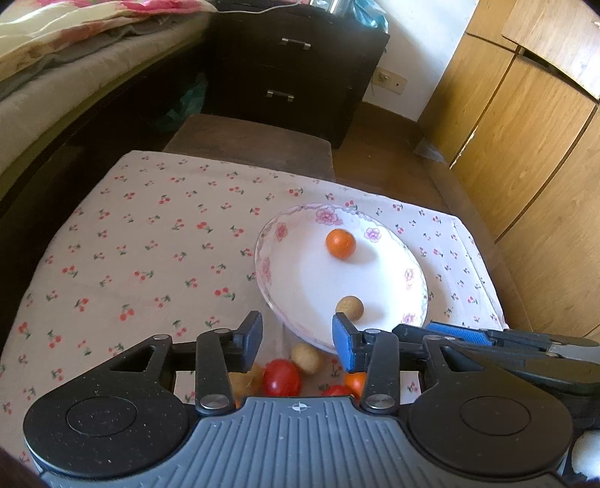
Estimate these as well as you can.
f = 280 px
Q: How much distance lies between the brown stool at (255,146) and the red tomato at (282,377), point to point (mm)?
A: roughly 357 millimetres
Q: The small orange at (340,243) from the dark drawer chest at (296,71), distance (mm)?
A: Around 733 millimetres.
